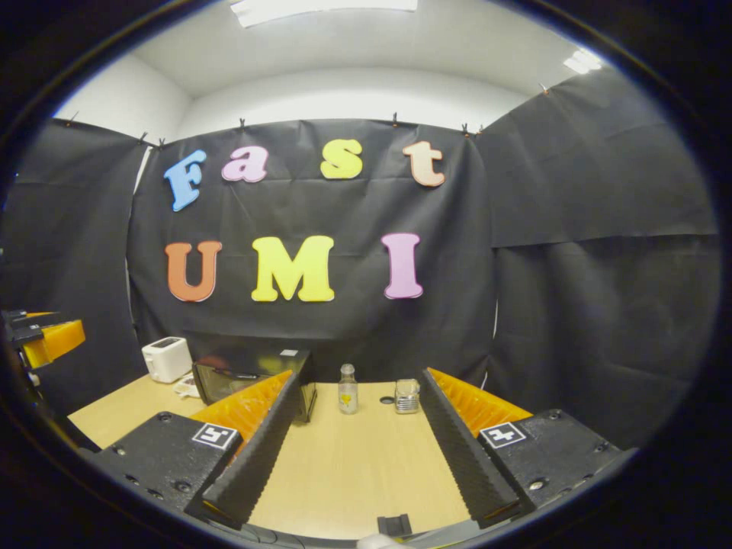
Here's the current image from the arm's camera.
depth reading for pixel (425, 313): 98 centimeters.
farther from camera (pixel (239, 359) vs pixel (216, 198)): Pixel (216, 198).
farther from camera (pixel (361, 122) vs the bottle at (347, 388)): Pixel (361, 122).
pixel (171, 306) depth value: 87 centimeters.
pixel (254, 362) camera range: 62 centimeters.
